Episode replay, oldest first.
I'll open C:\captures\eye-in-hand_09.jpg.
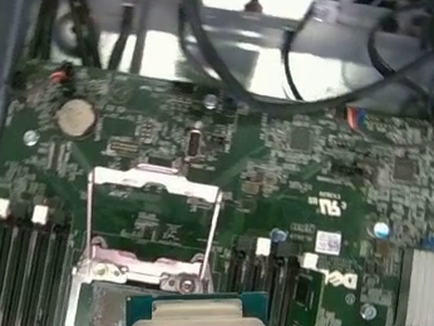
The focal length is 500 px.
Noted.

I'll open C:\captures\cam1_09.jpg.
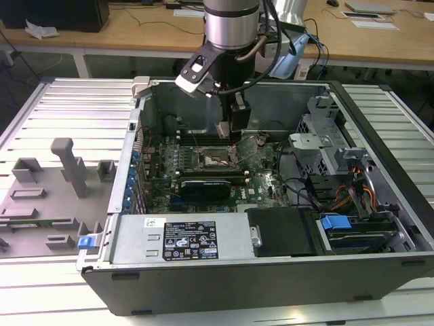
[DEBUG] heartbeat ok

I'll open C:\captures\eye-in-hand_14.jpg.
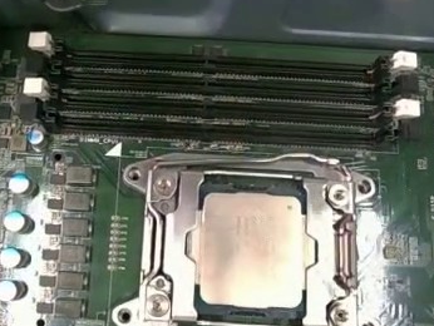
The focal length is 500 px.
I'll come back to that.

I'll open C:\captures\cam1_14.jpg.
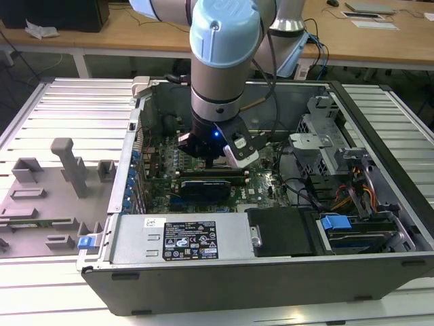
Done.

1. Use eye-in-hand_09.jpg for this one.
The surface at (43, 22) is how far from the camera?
28.7 cm
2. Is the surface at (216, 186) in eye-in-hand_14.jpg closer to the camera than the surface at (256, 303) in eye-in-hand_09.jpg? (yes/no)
no
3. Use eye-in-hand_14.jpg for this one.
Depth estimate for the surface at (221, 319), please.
19.0 cm
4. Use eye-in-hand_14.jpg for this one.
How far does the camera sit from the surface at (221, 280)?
18.8 cm
